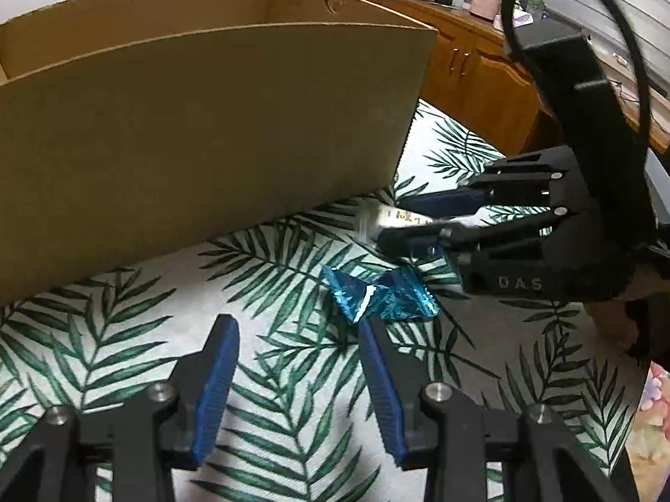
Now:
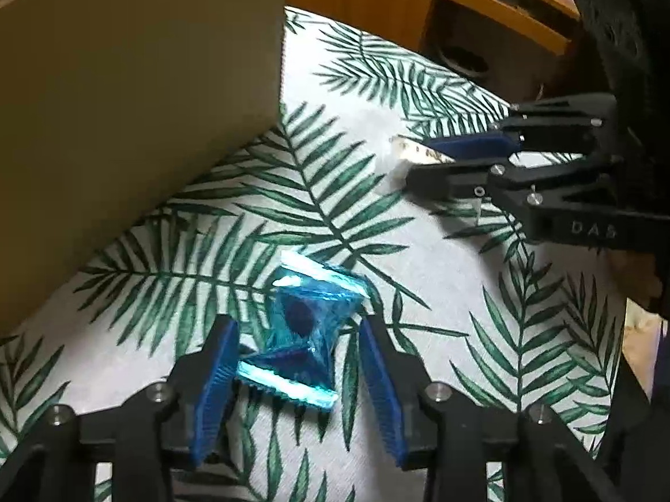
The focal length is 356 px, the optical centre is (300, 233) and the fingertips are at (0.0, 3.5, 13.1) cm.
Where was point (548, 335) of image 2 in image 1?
[566, 399]
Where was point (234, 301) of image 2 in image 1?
[331, 299]
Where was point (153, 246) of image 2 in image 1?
[276, 244]
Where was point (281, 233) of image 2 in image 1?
[377, 265]
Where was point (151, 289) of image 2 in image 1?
[267, 272]
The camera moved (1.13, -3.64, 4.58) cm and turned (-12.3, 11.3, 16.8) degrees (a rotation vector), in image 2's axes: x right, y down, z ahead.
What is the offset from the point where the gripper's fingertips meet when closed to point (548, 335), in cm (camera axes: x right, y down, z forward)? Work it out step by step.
In image 1: (566, 399)
Lens distortion: large, but it mostly cancels out here
Corrected for the turn = (566, 399) rotated by (12.3, -11.3, -16.8) degrees = (480, 241)
Shift in y = 241 - 335 = -94 px
Pixels from centre = 241 - 233 = 8 px
Depth = (focal length * move down - pixels from centre * move ahead) / shift = (356 * (-3.64) - 8 * 4.58) / (-94) = (-1295.84 - 36.64) / (-94) = -1332.48 / (-94) = 14.2 cm
Right of the camera ~ 12.5 cm
Down from the camera ~ 5.2 cm
Offset = (right, down, depth) - fingertips = (12.5, 5.2, 14.2) - (0.0, 3.5, 13.1) = (12.5, 1.7, 1.1) cm
Between the fingers? no
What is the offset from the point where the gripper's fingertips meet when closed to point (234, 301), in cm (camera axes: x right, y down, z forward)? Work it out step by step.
In image 1: (331, 299)
Lens distortion: small
Corrected for the turn = (331, 299) rotated by (12.3, -11.3, -16.8) degrees = (268, 221)
Shift in y = 221 - 301 = -80 px
Pixels from centre = 221 - 233 = -12 px
Depth = (focal length * move down - pixels from centre * move ahead) / shift = (356 * (-3.64) - (-12) * 4.58) / (-80) = (-1295.84 - (-54.96)) / (-80) = -1240.88 / (-80) = 15.5 cm
Right of the camera = (x - centre x) * depth / focal length = (234 - 300) * 15.5 / 356 = -2.9 cm
Down from the camera = (y - centre y) * depth / focal length = (301 - 233) * 15.5 / 356 = 3.0 cm
Offset = (right, down, depth) - fingertips = (-2.9, 3.0, 15.5) - (0.0, 3.5, 13.1) = (-2.9, -0.5, 2.4) cm
Between the fingers? no
